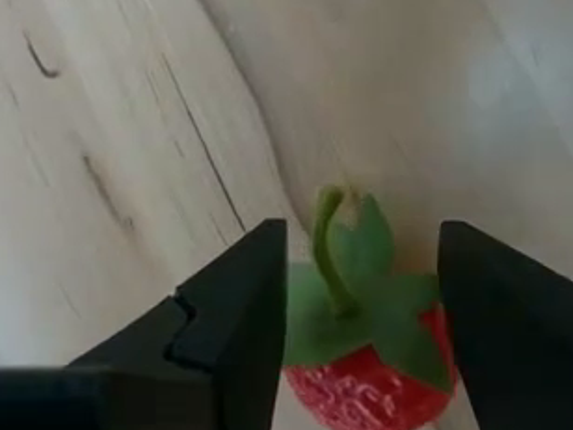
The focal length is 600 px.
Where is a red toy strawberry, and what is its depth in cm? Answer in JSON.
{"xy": [369, 356], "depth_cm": 11.0}
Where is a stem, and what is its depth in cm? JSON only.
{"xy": [345, 300], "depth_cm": 11.6}
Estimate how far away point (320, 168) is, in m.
0.13
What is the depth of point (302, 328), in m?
0.12
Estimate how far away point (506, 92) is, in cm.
13.0
